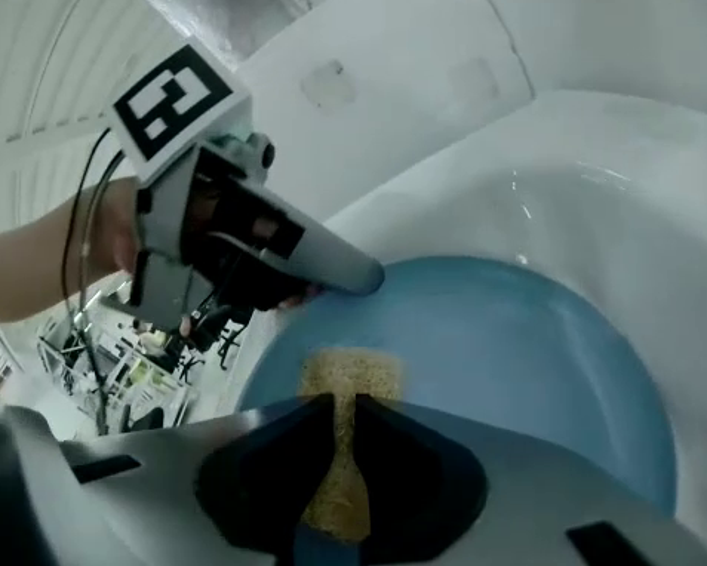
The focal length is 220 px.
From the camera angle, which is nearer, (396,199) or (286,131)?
(396,199)

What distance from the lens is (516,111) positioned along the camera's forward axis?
18.7cm

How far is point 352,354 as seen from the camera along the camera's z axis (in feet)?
0.39

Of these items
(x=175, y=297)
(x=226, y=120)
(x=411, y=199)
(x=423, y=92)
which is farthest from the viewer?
(x=423, y=92)

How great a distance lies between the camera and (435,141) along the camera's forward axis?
26.5cm

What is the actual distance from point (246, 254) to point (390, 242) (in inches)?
4.57

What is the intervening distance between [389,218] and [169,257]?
0.565 ft

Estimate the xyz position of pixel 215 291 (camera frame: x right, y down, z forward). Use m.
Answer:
(-0.090, 0.005, 0.131)

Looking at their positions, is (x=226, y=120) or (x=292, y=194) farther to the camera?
(x=292, y=194)

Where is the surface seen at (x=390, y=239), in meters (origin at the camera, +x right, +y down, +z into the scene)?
(0.032, -0.038, 0.190)

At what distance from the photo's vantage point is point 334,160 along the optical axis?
0.916 feet

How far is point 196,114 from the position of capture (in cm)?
7.6

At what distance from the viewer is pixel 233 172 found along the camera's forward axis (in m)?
0.10

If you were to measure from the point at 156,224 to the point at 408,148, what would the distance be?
0.964 feet

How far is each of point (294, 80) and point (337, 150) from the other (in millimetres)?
106

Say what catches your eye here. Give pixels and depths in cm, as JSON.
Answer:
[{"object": "yellow sponge", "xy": [352, 374], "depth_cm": 11.4}]

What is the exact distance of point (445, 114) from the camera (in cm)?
24.4

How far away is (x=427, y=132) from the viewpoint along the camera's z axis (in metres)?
0.26
